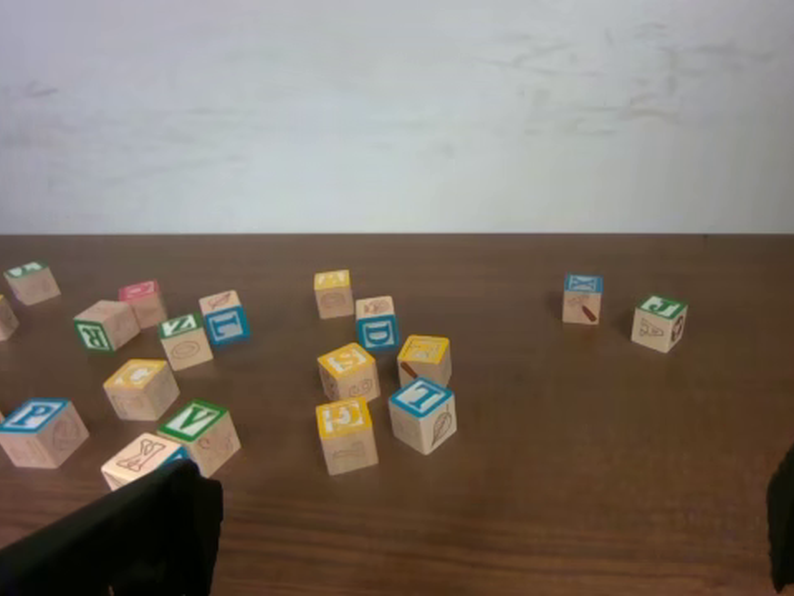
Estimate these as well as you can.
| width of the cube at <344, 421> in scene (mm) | 28 |
